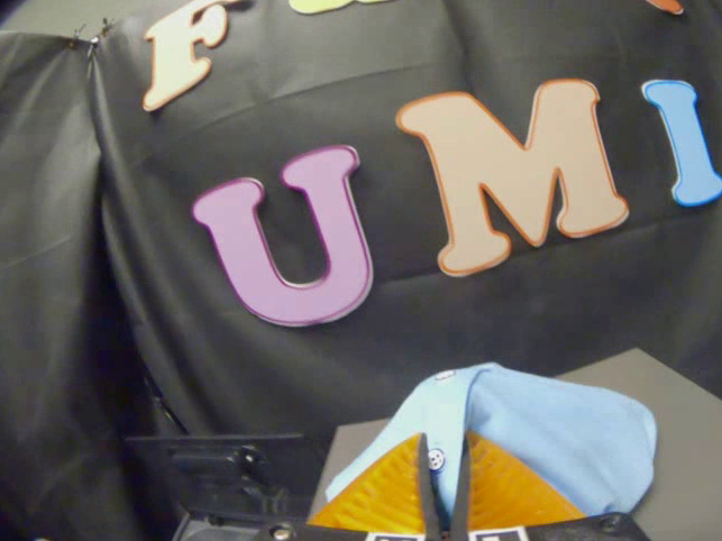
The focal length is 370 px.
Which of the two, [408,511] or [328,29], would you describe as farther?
[328,29]

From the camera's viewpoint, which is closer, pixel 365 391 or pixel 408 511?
pixel 408 511

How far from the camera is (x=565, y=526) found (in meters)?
0.051

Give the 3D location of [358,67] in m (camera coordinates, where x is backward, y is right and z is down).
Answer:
(-0.471, -0.023, -0.342)

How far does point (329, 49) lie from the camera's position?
0.474 m

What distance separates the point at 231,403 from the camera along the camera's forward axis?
1.966ft

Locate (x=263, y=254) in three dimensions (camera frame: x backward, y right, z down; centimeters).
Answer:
(-53.1, -14.5, -2.8)

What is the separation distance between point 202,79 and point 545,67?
0.550 m

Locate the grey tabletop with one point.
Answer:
(720, 471)

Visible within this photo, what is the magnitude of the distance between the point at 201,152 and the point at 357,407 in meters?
0.525

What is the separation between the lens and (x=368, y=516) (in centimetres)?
7.5

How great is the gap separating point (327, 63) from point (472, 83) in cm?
22.0

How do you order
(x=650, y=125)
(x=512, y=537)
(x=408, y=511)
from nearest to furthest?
(x=512, y=537), (x=408, y=511), (x=650, y=125)

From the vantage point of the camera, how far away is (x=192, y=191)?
53.7 cm

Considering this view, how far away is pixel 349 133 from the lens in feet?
1.586

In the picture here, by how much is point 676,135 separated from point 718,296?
0.356m

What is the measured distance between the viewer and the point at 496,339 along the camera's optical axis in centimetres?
50.2

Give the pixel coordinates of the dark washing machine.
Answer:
(215, 516)

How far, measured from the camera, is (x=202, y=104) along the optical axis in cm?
50.3
